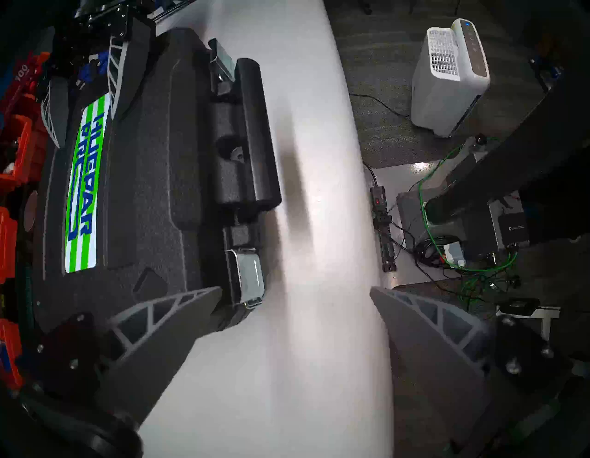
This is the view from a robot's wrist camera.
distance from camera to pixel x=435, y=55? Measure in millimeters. I'd say 760 mm.
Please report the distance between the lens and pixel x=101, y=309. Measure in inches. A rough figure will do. Estimated at 5 in.
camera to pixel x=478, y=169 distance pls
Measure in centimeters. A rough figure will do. It's roughly 48 cm from the lens.
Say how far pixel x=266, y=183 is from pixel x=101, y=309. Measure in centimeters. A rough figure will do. approx 14 cm
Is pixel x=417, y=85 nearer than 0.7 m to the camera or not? no
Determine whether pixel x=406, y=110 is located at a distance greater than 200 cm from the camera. no
